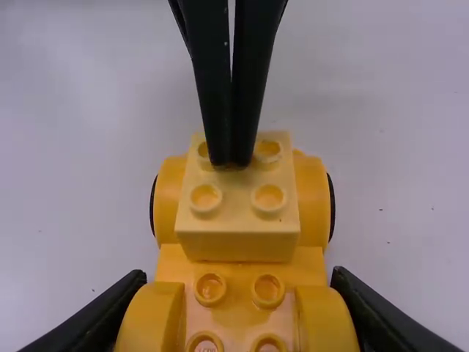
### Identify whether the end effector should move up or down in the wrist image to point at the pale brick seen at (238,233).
Up

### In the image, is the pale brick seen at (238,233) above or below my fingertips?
Above

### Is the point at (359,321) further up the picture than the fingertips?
No

